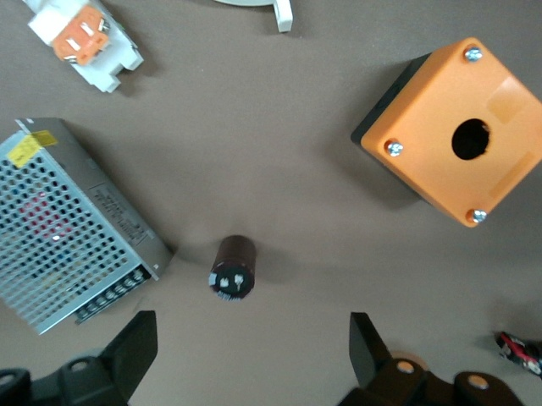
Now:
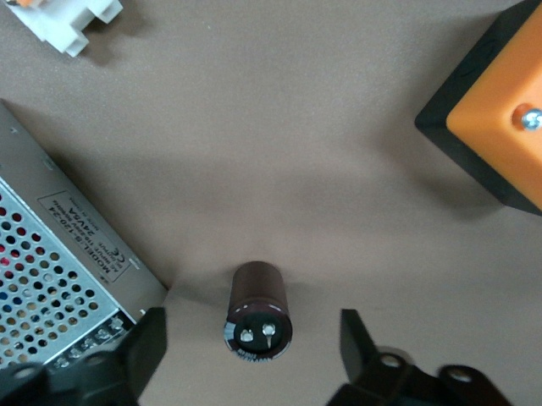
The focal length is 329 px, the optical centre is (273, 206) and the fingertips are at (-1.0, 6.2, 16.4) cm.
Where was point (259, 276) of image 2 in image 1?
[236, 244]
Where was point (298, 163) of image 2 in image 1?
[266, 165]
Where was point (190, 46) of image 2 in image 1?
[189, 82]
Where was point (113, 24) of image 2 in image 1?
[137, 69]
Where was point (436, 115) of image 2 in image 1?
[358, 135]
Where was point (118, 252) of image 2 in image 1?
[139, 226]
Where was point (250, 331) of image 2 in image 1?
[226, 279]
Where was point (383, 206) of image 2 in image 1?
[329, 197]
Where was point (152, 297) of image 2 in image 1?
[162, 257]
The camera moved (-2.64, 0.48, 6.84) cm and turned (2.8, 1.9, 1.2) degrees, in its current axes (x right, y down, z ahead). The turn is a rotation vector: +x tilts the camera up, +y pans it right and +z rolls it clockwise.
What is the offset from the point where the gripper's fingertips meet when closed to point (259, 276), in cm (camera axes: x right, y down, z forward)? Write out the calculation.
Match in image 1: (236, 244)
Lens distortion: small
With the camera's turn undone = (236, 244) rotated by (-2.8, -1.9, -1.2) degrees = (226, 261)
Parallax in x = 226 - 259 = -33 px
Pixels from centre = 226 - 273 = -47 px
Depth = (focal length * move right - pixels from centre * move ahead) / parallax = (329 * (-2.64) - (-47) * 6.84) / (-33) = (-868.56 - (-321.48)) / (-33) = -547.08 / (-33) = 16.6 cm
Right of the camera = (x - centre x) * depth / focal length = (259 - 273) * 16.6 / 329 = -0.7 cm
Down from the camera = (y - centre y) * depth / focal length = (276 - 206) * 16.6 / 329 = 3.5 cm
From the fingertips = (right, down, depth) - fingertips = (-0.7, 3.5, 16.6) - (-1.0, 6.2, 16.4) = (0.3, -2.7, 0.2) cm
Would closing now pinch that exact spot? no
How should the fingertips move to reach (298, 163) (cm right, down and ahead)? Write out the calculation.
Match in image 1: (266, 165)
Lens distortion: small
With the camera's turn undone = (266, 165) rotated by (-2.8, -1.9, -1.2) degrees = (254, 181)
Parallax in x = 254 - 298 = -44 px
Pixels from centre = 254 - 273 = -19 px
Depth = (focal length * move right - pixels from centre * move ahead) / parallax = (329 * (-2.64) - (-19) * 6.84) / (-44) = (-868.56 - (-129.96)) / (-44) = -738.6 / (-44) = 16.8 cm
Right of the camera = (x - centre x) * depth / focal length = (298 - 273) * 16.8 / 329 = 1.3 cm
Down from the camera = (y - centre y) * depth / focal length = (163 - 206) * 16.8 / 329 = -2.2 cm
From the fingertips = (right, down, depth) - fingertips = (1.3, -2.2, 16.8) - (-1.0, 6.2, 16.4) = (2.3, -8.4, 0.4) cm
Would closing now pinch that exact spot? no
